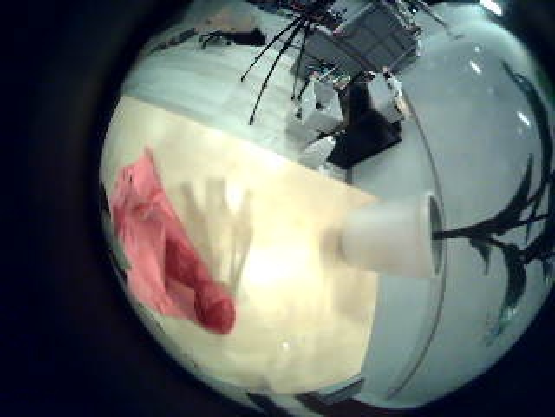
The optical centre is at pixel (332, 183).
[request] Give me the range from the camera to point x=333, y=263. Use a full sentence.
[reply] Judging by eye, point x=333, y=263 is 28.3 cm from the camera.
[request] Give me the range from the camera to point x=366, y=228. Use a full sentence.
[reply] Judging by eye, point x=366, y=228 is 25.6 cm from the camera.
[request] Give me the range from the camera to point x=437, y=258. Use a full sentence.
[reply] Judging by eye, point x=437, y=258 is 22.3 cm from the camera.
